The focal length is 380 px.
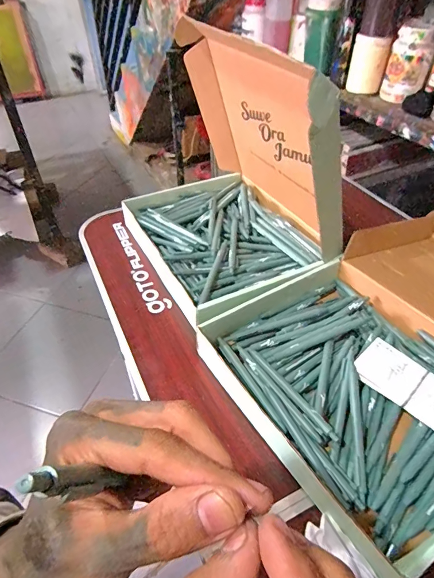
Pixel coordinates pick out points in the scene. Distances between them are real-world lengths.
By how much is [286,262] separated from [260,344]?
163 mm

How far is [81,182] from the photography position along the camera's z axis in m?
2.150

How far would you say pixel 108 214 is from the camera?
2.332 ft

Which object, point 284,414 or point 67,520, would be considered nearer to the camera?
point 67,520

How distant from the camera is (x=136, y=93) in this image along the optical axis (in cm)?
190.7

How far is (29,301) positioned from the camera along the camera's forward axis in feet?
4.936

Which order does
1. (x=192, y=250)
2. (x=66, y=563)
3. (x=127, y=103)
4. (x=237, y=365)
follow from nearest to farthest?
(x=66, y=563)
(x=237, y=365)
(x=192, y=250)
(x=127, y=103)

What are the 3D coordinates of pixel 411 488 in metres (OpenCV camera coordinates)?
(0.184, 0.189, 0.357)

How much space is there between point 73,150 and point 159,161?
65.0cm

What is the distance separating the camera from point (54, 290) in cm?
154.7

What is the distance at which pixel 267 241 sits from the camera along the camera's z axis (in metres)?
0.615

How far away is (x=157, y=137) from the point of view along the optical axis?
203.3 centimetres

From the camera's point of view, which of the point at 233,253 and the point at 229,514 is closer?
the point at 229,514

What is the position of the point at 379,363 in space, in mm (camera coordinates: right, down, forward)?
(187, 86, 434)

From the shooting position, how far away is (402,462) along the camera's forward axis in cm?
37.5

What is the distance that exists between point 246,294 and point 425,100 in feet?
2.476

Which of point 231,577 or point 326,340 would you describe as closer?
point 231,577

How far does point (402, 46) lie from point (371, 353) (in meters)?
0.822

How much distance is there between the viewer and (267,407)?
0.419 metres

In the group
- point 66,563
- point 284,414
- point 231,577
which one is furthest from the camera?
point 284,414

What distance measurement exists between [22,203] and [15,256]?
0.792ft

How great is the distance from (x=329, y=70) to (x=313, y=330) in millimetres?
868

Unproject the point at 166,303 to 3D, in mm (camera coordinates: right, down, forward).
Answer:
(-76, 22, 561)
